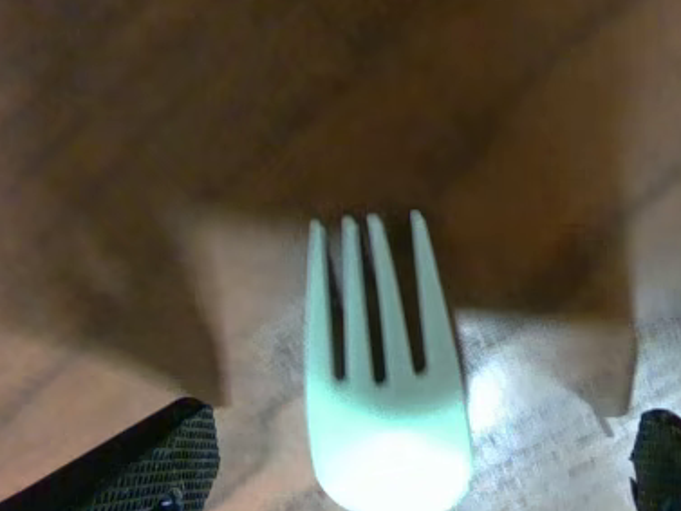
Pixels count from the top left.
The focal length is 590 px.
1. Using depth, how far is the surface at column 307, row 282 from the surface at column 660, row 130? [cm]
5.8
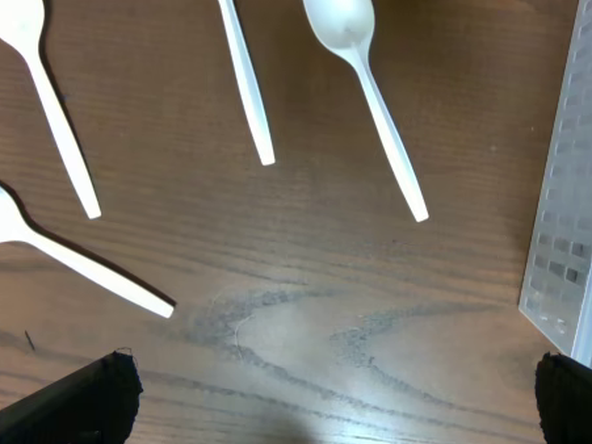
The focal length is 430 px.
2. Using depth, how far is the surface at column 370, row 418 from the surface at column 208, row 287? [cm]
13.8
